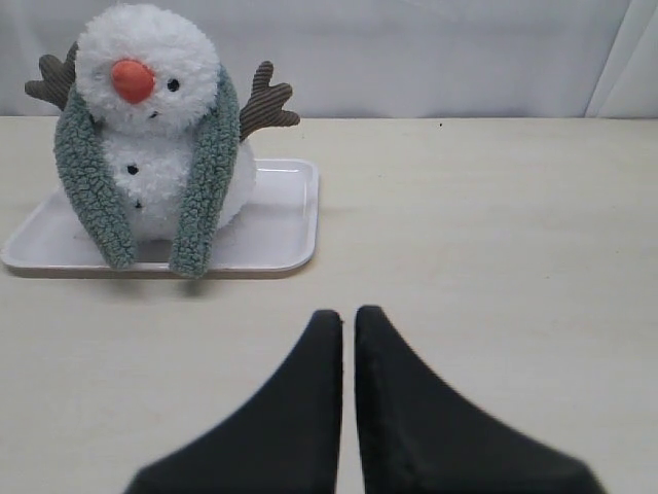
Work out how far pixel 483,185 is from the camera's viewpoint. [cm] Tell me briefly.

The range from the camera to pixel 483,185 is 54.6 cm.

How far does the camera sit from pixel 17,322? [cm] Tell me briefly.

Along the camera's viewing axis, pixel 17,322 is 37.4 cm out.

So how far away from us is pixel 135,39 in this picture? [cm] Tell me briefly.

The depth of pixel 135,39 is 35.2 cm.

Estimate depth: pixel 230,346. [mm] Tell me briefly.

From where the picture was taken, pixel 230,346 is about 356 mm away.

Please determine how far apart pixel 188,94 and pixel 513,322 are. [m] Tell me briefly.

Measured in 3D, the distance from pixel 188,94 to pixel 513,322 is 0.293 m.

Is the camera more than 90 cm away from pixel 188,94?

no

